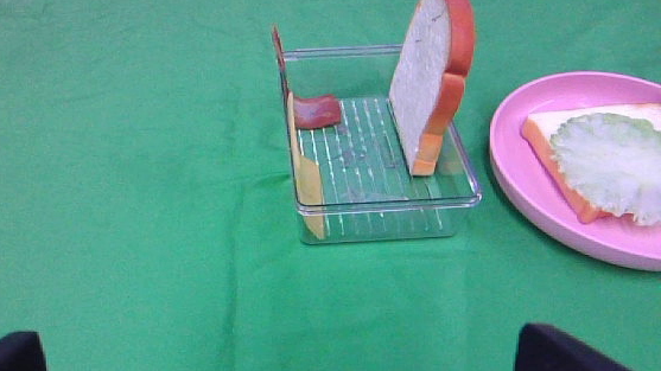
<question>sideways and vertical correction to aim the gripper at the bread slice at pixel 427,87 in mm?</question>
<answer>right: 118 / up: 5</answer>
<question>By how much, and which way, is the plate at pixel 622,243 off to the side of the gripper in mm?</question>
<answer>right: 257</answer>
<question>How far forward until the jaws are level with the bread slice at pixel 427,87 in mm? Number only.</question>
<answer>346</answer>
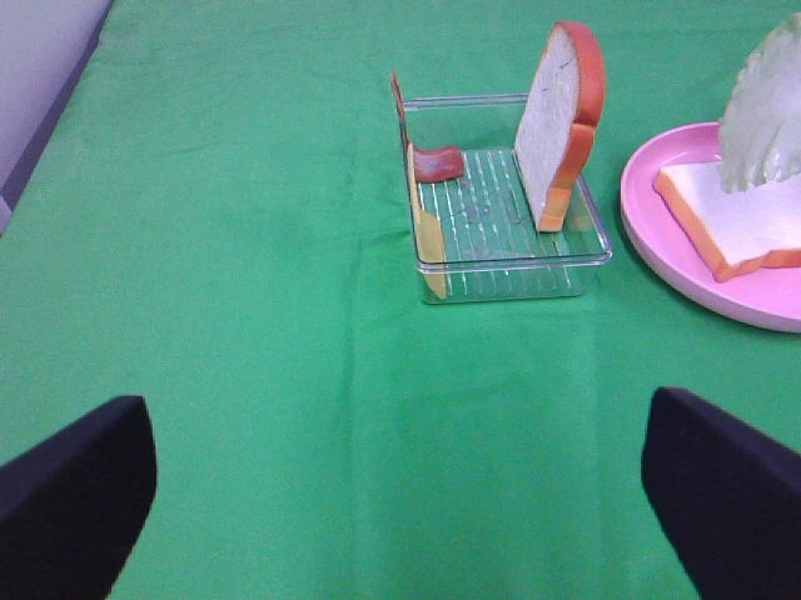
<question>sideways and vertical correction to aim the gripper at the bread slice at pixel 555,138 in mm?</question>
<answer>right: 118 / up: 5</answer>
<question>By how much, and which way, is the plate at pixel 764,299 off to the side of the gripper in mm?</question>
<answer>right: 262</answer>
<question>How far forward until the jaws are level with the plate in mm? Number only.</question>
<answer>299</answer>
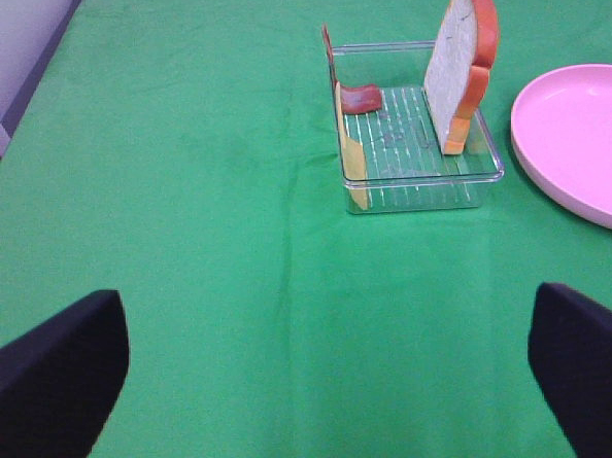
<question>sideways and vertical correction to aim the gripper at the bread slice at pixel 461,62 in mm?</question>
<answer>right: 119 / up: 18</answer>
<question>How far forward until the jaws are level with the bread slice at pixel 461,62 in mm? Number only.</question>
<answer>344</answer>
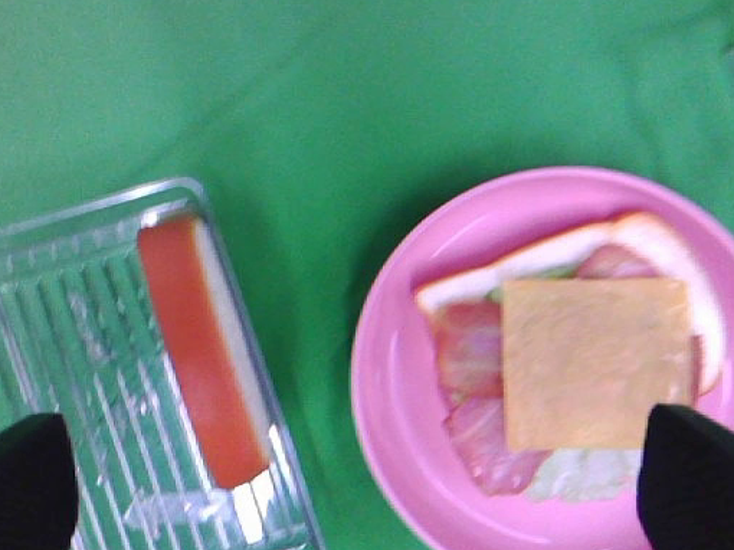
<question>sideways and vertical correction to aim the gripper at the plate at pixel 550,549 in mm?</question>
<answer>right: 97 / down: 177</answer>
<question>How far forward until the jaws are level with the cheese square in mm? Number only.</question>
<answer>196</answer>
